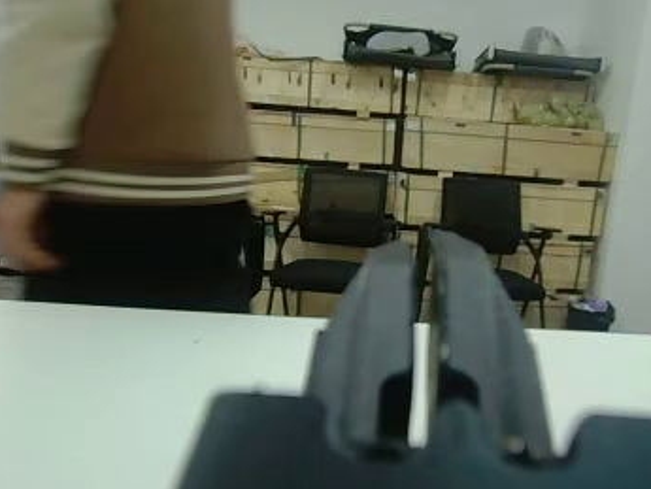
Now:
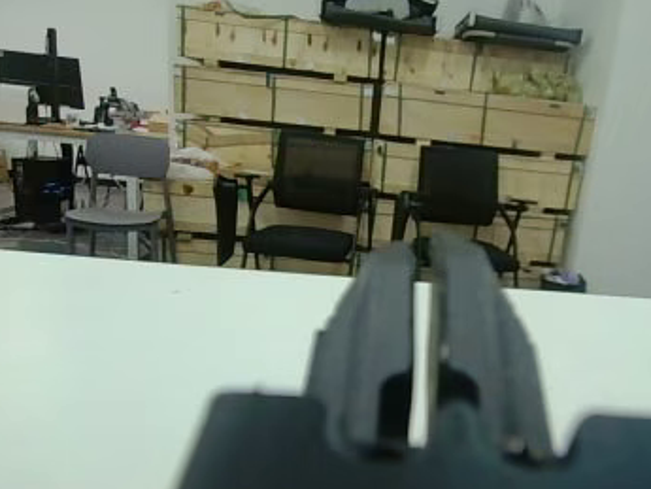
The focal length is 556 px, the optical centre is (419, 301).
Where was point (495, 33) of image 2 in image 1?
[514, 65]
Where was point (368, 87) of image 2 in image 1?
[391, 122]
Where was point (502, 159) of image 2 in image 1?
[525, 188]
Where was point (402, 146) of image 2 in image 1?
[425, 178]
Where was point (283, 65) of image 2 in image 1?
[308, 104]
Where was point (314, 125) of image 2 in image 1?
[338, 161]
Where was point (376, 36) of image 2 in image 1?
[397, 73]
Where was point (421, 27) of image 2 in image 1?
[441, 62]
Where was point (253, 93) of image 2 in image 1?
[280, 132]
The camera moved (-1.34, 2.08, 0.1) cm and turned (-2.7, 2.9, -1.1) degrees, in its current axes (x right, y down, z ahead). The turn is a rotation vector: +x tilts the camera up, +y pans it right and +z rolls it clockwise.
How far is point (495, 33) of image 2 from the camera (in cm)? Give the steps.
In image 1: (514, 65)
Lens distortion: small
Without the rotation = (514, 65) rotated by (2.7, -2.9, 1.1) degrees = (492, 37)
Parallax in y = 37 − 33 = 4 px, too small to triangulate
Depth by eye ≈ 265.1 cm
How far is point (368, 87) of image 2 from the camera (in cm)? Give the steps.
In image 1: (391, 122)
Lens distortion: small
Without the rotation = (391, 122) rotated by (2.7, -2.9, 1.1) degrees = (366, 91)
Parallax in y = 91 − 87 = 4 px, too small to triangulate
Depth by eye ≈ 283.5 cm
